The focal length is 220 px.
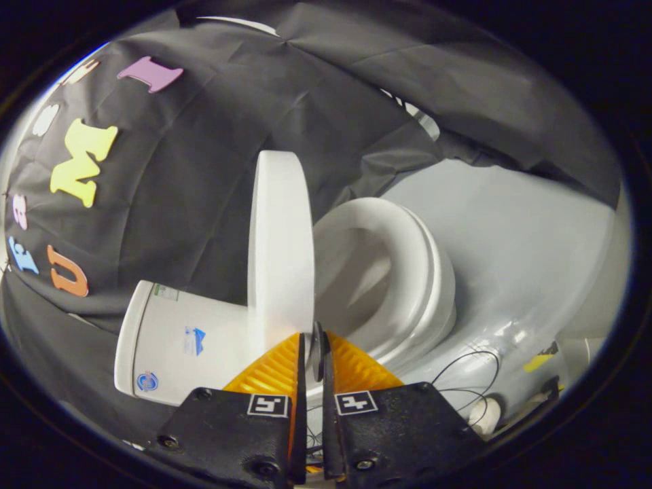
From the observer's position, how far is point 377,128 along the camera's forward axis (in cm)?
78.2

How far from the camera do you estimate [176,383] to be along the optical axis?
0.882 feet

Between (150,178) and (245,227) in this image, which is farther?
(245,227)

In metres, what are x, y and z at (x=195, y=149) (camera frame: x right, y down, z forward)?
(-0.508, -0.443, 0.676)

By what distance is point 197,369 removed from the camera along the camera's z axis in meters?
0.336

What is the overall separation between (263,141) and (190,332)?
82.9 centimetres

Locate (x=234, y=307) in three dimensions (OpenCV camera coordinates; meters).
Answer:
(-0.259, 0.207, 0.564)

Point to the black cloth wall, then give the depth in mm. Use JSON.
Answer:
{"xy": [189, 197], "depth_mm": 775}

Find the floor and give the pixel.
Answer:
(521, 231)

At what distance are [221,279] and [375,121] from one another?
116.6 centimetres

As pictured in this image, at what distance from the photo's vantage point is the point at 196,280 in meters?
1.006

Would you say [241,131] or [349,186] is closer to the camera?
[241,131]

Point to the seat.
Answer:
[405,271]

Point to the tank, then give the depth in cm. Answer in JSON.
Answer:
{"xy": [174, 342], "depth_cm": 35.7}

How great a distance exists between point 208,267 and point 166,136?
2.510ft

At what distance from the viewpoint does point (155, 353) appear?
29.6 centimetres

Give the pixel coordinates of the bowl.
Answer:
(354,282)

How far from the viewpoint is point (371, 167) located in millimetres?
956

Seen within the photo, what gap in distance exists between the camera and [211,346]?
0.411 meters

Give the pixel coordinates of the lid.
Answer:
(278, 244)

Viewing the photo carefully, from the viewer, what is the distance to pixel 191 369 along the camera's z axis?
32.5cm

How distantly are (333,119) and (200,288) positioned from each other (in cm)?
117.3

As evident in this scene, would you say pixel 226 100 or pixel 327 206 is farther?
pixel 327 206
